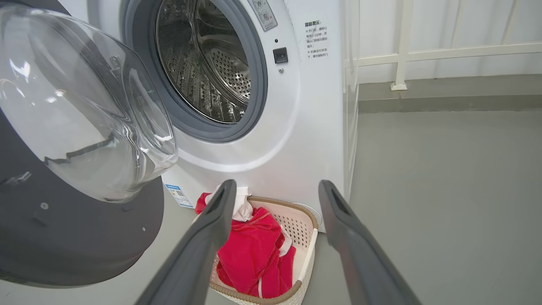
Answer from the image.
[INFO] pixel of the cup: Cup not visible
[INFO] pixel of the white railing: (403, 55)
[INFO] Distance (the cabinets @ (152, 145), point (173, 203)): Can't see any cabinets
[INFO] basket position in the image: (311, 250)
